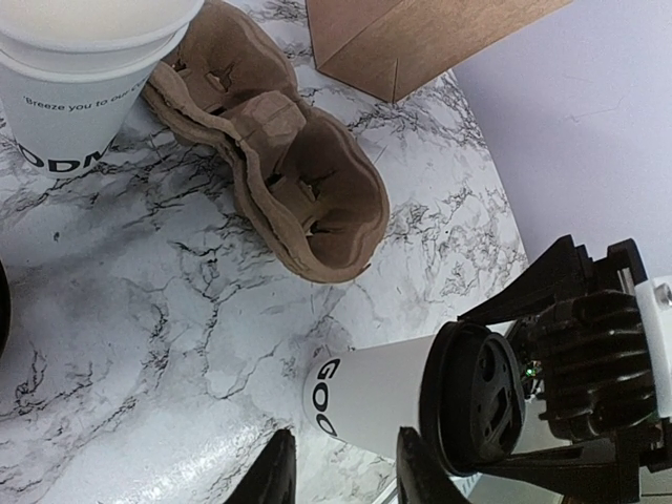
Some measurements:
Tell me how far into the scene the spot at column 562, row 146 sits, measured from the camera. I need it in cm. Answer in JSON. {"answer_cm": 55.9}
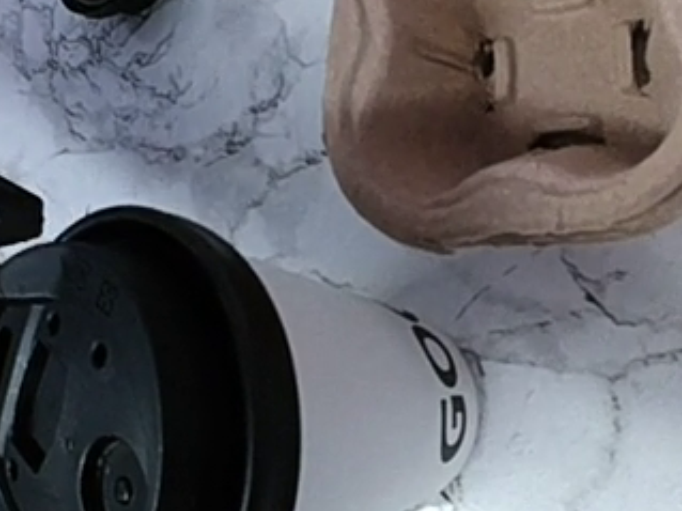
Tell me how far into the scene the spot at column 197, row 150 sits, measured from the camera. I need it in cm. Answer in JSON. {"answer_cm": 29.3}
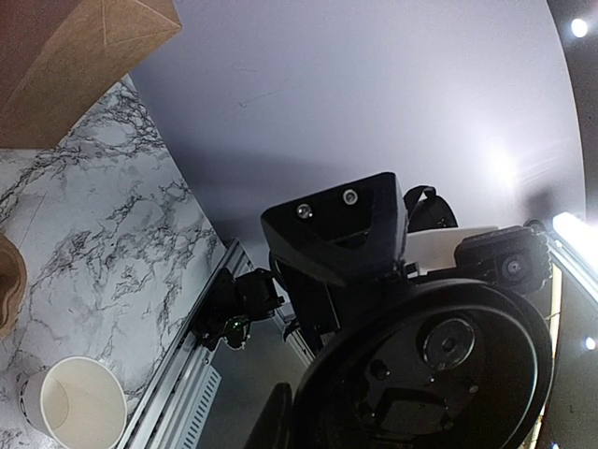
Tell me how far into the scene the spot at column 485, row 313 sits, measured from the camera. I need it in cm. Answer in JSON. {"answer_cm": 8.4}
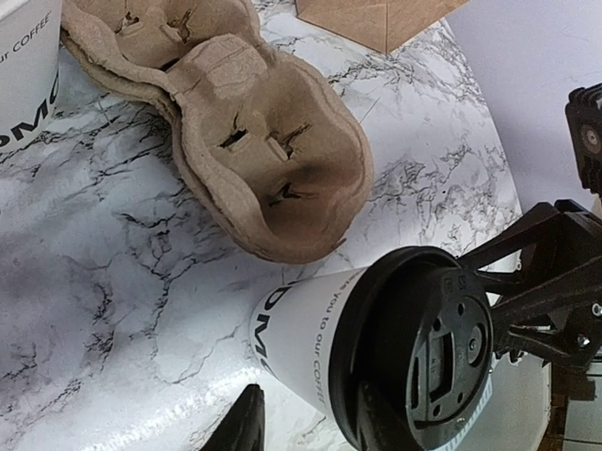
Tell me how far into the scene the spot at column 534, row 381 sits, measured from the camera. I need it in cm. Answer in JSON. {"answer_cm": 49.3}
